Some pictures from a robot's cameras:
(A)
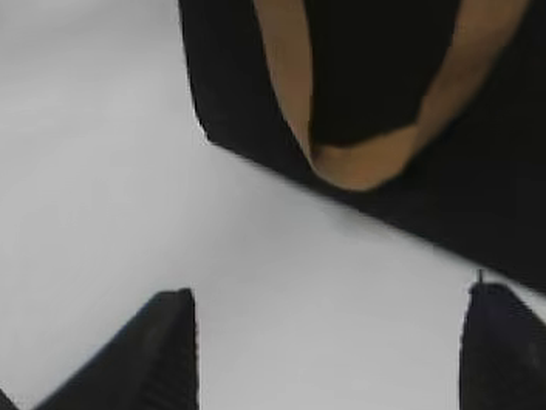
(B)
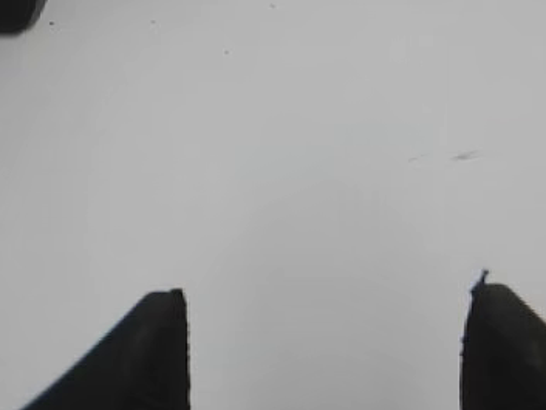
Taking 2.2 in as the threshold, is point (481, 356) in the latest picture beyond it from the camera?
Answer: Yep
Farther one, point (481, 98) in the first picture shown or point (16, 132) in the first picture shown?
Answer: Point (16, 132) in the first picture shown
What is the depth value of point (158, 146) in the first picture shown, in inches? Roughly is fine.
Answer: 19 in
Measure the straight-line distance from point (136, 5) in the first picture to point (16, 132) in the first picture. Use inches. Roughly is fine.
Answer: 5 in
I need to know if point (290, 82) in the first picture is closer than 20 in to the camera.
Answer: Yep
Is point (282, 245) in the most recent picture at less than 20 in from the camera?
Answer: Yep
